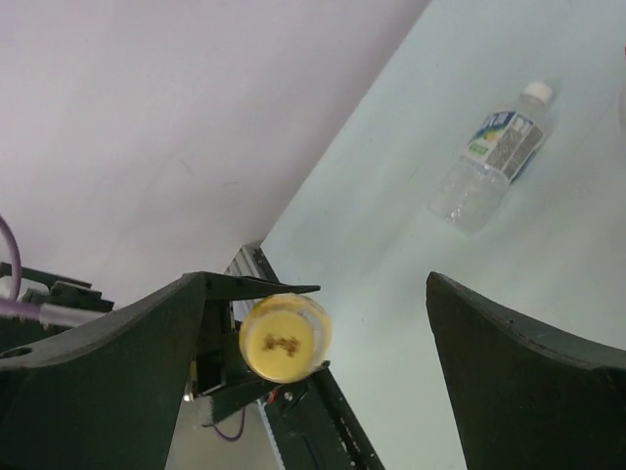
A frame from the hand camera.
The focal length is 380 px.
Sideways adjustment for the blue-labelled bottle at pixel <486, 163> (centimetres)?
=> 20 cm to the right
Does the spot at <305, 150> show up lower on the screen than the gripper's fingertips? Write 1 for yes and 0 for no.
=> 0
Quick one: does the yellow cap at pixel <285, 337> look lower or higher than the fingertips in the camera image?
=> lower
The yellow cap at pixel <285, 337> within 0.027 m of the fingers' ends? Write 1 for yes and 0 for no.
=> 0
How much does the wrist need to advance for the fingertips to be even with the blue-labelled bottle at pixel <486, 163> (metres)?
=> 0.27 m
